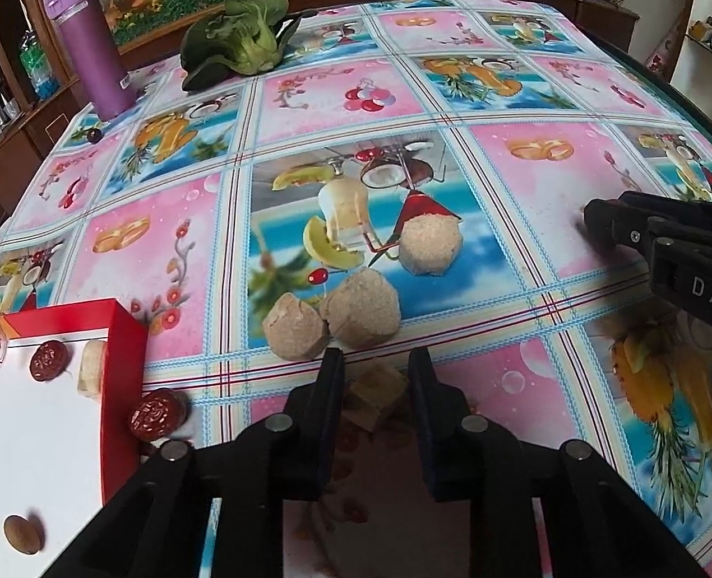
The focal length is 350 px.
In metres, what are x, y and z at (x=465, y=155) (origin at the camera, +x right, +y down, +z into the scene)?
(0.066, -0.081, 0.191)

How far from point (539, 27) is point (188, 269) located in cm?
52.4

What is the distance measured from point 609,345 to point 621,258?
0.180ft

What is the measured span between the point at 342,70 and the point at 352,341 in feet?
0.878

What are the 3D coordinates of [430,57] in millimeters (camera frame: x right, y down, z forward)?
(72, -232, 283)

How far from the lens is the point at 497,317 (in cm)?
13.6

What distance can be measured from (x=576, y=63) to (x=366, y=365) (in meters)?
0.415

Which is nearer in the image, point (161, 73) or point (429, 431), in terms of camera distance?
point (429, 431)

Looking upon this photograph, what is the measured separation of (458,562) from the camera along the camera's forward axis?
87 millimetres

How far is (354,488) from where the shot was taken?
10.7 centimetres

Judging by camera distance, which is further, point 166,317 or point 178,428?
point 166,317

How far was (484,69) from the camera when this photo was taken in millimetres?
263

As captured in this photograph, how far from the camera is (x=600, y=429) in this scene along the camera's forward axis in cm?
10.3

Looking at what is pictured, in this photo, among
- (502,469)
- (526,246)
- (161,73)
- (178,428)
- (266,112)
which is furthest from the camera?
(161,73)

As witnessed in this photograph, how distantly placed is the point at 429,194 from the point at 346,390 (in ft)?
0.379

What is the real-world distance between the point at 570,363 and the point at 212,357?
152 mm

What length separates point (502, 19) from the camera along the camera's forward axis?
33.7 centimetres

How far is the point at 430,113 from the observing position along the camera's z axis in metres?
0.218

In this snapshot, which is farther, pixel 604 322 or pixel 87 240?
pixel 87 240

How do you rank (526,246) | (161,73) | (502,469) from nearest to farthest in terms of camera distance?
(502,469), (526,246), (161,73)

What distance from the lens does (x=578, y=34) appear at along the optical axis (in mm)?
327

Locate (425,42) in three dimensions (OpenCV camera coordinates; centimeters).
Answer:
(7.6, -27.9, 31.2)

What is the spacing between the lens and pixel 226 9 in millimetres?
229
